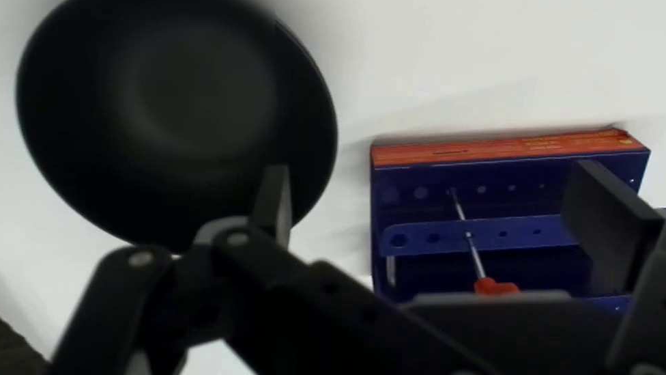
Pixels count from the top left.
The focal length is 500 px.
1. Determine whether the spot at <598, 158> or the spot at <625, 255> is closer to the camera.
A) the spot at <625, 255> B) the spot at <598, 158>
A
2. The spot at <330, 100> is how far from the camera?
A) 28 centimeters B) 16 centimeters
A
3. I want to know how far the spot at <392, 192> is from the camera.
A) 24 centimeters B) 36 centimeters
B
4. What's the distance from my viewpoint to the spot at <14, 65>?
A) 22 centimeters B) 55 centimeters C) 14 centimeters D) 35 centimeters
D
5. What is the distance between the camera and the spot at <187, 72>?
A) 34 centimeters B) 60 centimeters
A
